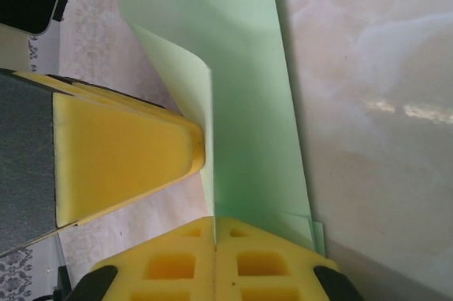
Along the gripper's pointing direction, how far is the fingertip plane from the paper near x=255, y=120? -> about 0.014 meters
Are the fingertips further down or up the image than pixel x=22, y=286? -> up
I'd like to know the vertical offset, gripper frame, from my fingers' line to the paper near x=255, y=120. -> up 0.031 meters
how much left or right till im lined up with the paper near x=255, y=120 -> right 0.011 meters
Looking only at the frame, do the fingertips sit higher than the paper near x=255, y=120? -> no
